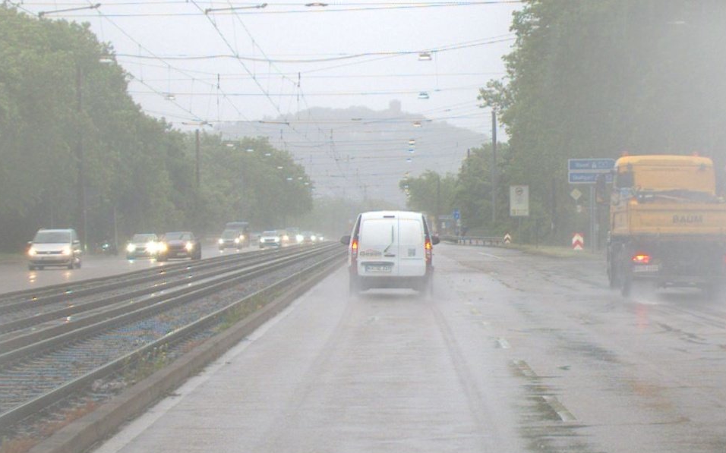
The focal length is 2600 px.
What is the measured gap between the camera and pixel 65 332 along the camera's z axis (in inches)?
1497

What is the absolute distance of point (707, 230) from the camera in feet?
171

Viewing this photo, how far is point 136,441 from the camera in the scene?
18188 millimetres

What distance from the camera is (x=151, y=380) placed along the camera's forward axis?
77.1ft

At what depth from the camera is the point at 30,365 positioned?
30.1m

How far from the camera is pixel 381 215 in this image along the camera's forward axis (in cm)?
5253

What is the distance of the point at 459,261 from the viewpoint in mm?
52848

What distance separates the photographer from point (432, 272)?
52505mm

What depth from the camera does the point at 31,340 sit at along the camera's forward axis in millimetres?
34480
